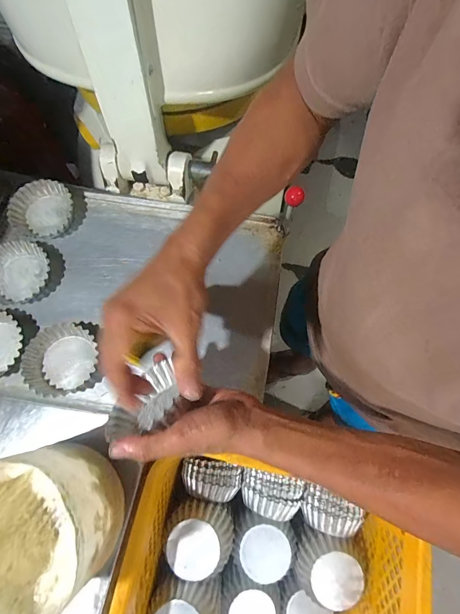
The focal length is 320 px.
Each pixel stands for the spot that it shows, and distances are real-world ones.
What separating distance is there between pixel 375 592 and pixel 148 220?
650 millimetres

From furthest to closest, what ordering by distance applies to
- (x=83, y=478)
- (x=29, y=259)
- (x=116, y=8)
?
(x=29, y=259) > (x=116, y=8) > (x=83, y=478)

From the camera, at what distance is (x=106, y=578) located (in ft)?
1.292

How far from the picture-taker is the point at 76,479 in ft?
1.094

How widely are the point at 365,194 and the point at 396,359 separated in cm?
15.0

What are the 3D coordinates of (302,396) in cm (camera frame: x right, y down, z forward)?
(28.0, 34.6, 122.4)

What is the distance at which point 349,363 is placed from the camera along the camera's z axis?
1.263 feet

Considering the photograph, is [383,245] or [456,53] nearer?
[456,53]

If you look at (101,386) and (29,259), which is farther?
(29,259)

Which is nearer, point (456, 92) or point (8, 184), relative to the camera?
point (456, 92)

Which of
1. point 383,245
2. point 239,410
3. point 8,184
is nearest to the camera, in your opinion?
point 383,245

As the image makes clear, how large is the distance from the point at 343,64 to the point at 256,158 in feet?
0.310

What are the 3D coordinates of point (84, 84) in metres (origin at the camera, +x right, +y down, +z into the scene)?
(-0.206, -0.315, 0.468)

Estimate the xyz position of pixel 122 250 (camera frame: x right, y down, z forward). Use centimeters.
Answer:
(-17.0, -8.9, 51.9)

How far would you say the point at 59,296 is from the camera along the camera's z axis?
50.3cm

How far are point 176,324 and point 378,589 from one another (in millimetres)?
490

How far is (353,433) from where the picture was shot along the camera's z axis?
29.5 cm

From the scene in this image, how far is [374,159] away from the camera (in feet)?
0.788

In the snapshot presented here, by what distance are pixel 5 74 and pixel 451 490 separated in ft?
4.786

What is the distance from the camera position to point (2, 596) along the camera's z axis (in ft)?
1.127

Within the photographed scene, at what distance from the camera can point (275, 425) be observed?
0.955 feet

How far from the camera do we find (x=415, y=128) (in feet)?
0.653

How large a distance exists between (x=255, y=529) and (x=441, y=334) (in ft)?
1.398
